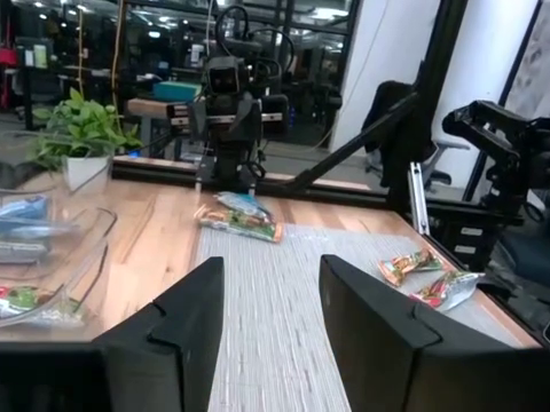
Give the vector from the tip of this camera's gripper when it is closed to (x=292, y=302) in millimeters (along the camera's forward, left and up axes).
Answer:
(313, -19, -90)

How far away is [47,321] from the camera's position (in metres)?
0.30

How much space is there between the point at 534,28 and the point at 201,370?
10.624 ft

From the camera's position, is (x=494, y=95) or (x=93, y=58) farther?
(x=93, y=58)

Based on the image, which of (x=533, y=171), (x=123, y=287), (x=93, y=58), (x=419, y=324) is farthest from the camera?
(x=93, y=58)

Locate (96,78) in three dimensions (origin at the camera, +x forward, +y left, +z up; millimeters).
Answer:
(3712, 1861, 1335)

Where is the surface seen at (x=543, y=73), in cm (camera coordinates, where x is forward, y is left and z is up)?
(243.7, -164.9, 81.6)

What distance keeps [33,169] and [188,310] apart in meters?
0.68

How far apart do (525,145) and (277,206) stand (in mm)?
498

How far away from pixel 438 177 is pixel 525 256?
179.2 cm

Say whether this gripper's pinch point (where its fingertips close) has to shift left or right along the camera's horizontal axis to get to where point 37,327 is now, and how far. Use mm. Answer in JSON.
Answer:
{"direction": "left", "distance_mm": 203}

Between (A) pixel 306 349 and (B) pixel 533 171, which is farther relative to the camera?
(B) pixel 533 171

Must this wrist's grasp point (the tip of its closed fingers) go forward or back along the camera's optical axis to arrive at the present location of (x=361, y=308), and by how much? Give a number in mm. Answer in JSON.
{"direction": "back", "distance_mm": 32}

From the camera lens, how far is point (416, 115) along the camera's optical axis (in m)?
0.75

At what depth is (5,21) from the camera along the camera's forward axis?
372.5cm

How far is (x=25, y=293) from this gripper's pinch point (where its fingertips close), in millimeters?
316

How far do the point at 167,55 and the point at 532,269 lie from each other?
11.382 ft

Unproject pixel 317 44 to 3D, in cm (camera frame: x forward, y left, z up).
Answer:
(372.6, -41.6, 160.4)

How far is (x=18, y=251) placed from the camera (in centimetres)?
39.2

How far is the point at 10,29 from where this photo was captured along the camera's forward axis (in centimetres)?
373.9

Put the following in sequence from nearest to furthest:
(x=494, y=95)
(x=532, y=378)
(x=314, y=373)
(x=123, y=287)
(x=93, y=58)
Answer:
(x=532, y=378)
(x=314, y=373)
(x=123, y=287)
(x=494, y=95)
(x=93, y=58)

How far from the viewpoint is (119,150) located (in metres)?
0.62

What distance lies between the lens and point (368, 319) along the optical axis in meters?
0.07

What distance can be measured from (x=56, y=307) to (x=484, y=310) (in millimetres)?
477

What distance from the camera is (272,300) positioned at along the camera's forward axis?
420 mm

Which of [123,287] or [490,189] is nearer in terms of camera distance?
[123,287]

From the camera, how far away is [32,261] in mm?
395
